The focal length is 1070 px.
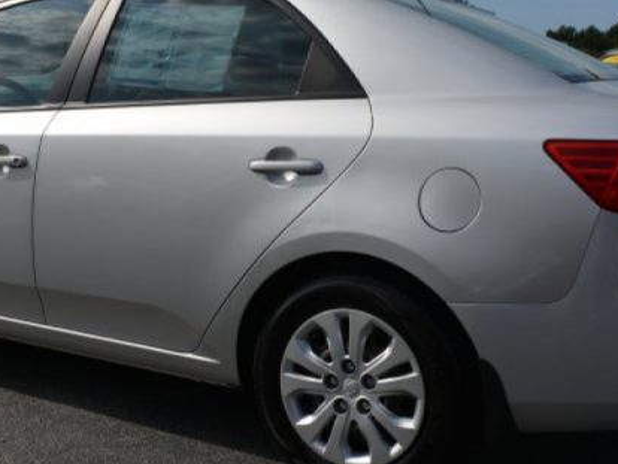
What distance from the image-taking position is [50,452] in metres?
3.59

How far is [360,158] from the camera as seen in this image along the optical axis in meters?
3.19

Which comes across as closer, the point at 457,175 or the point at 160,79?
the point at 457,175

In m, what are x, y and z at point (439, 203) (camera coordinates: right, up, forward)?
(0.37, 0.08, 3.08)

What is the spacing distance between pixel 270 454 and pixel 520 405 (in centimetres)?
98

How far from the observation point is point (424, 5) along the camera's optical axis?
3.73 m

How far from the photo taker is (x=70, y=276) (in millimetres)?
3746

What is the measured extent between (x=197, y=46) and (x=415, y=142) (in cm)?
96

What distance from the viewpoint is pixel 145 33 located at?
3.79 metres

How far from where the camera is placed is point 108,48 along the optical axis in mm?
3828

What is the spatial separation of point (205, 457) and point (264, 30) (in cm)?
145

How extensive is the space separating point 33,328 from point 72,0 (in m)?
1.25

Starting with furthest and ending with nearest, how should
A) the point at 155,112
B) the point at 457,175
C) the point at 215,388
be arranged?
the point at 215,388 → the point at 155,112 → the point at 457,175

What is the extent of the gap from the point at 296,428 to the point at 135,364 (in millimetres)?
728

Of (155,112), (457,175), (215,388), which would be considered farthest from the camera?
(215,388)

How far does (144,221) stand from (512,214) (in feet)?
4.10

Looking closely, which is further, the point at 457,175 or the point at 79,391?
the point at 79,391

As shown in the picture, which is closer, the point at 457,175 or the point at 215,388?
the point at 457,175

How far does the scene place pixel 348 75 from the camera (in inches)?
132

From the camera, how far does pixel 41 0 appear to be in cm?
406

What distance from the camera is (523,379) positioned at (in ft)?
9.98

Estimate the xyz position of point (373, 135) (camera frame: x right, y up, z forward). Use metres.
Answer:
(0.19, 0.29, 3.20)

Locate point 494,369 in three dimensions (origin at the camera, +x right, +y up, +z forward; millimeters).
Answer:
(519, -383, 3057)
